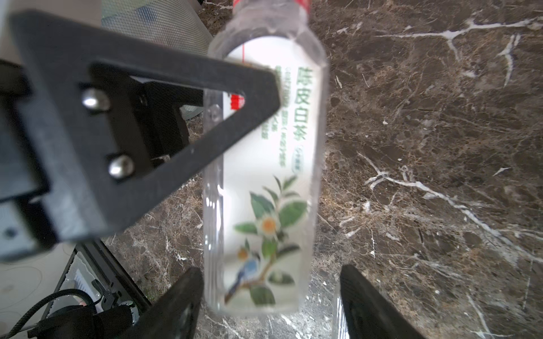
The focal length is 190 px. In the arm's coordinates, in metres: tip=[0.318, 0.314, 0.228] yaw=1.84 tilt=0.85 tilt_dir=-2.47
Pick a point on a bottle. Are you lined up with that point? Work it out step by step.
Bottle: pixel (263, 179)
Going straight down, the gripper lands at: (269, 276)
Error right in the image ≈ 0.004 m
Error up in the image ≈ 0.042 m
Image right, in the arm's axes = (cos(yaw), sin(yaw)) = (cos(1.84), sin(1.84)) = (-0.266, 0.964)
Image up, in the arm's axes = (-sin(yaw), cos(yaw)) = (-0.964, -0.266)
Move = error right × image right + error up × image up = 0.004 × (-0.266, 0.964) + 0.042 × (-0.964, -0.266) = (-0.042, -0.007) m
Target = tip + move = (0.318, 0.314) + (-0.042, -0.007) = (0.276, 0.307) m
Distance to move = √((-0.042)² + (-0.007)²) = 0.043 m
Lined up (within 0.02 m)? 0.043 ≥ 0.02, so no
